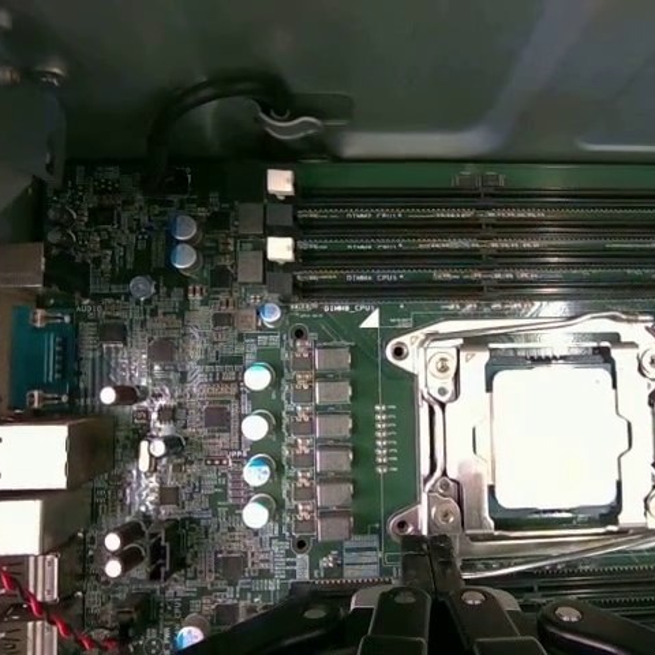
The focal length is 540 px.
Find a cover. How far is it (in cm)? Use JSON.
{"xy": [448, 434], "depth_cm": 16.8}
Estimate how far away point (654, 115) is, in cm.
15.6
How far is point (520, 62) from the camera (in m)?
0.132
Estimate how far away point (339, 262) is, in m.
0.174
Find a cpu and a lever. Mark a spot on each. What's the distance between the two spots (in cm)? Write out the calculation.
Cpu: at (557, 440), depth ≈ 16.8 cm
Lever: at (547, 560), depth ≈ 17.1 cm
Difference across the image ≈ 3.9 cm
Depth difference = 17.1 − 16.8 = 0.3 cm
Straight-line distance = √(difference across the image² + depth difference²) = √(3.9² + 0.3²) = 3.9 cm
